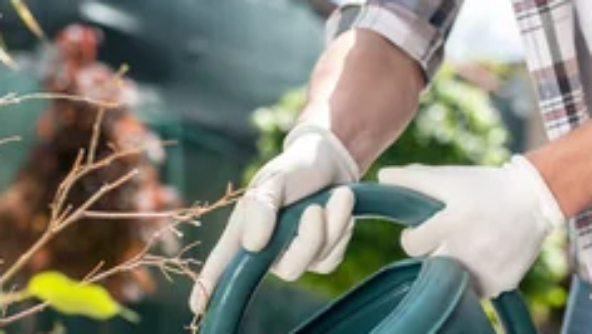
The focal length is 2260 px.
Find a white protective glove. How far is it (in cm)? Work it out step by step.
Pixel: (284, 189)
Edges: (196, 312), (347, 149)
Apparent span = √((347 − 196)² + (312 − 149)²) = 222 px
Physical span ≈ 19.0 cm
Depth = focal length × physical span ÷ apparent span = 2260 × 19.0 ÷ 222 = 193.4 cm
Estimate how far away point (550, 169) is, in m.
1.894
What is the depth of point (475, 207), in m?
1.879
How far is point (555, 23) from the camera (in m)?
2.054
